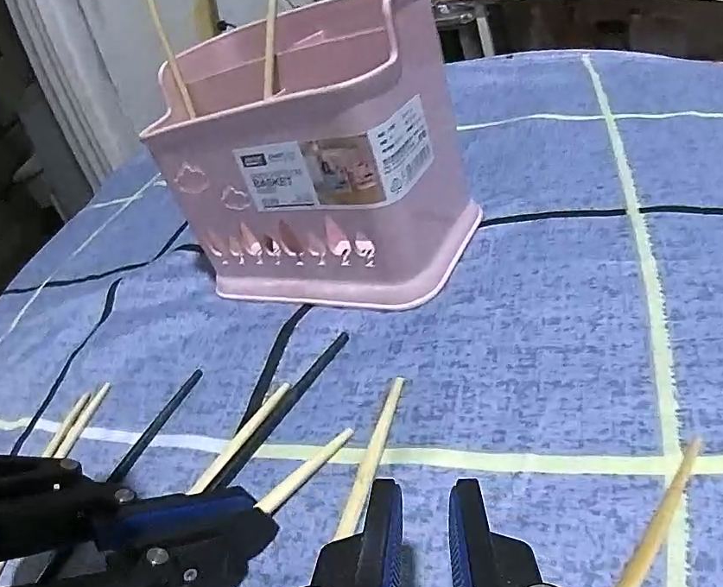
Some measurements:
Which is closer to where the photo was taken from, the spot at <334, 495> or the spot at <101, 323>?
the spot at <334, 495>

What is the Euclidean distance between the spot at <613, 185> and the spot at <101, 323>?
34.0 cm

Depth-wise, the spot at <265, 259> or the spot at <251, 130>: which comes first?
the spot at <251, 130>

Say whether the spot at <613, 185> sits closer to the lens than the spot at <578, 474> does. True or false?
false

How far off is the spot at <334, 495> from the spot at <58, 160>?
199.0 cm

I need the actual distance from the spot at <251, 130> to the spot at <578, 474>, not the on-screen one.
18.9 cm

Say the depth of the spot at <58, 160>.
171.0 cm

